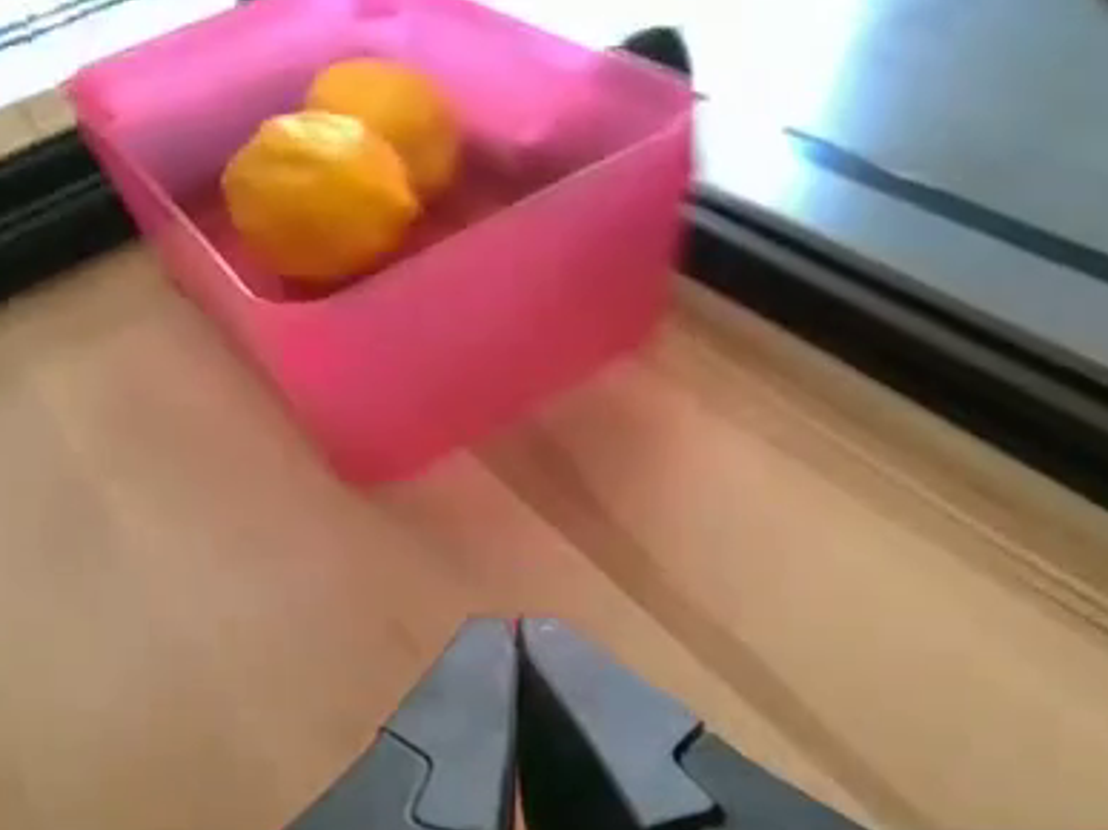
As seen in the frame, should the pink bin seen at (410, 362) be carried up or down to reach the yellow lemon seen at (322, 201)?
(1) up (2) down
1
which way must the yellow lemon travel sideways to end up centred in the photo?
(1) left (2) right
2
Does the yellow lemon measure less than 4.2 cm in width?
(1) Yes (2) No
2
